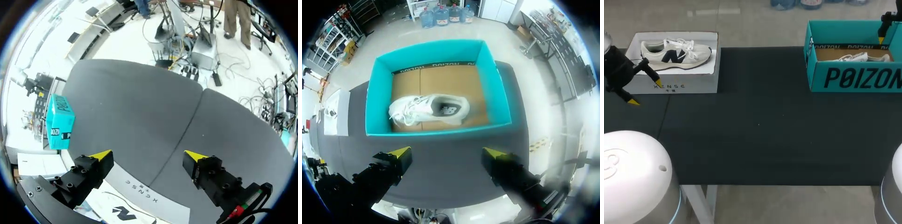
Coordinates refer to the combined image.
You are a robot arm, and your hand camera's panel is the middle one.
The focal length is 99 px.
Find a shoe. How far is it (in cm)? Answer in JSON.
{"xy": [430, 111], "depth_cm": 24.6}
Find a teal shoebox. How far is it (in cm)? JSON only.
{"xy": [377, 100], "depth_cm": 28.1}
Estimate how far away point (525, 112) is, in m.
0.370
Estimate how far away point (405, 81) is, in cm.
39.1
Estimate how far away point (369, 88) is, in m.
0.236
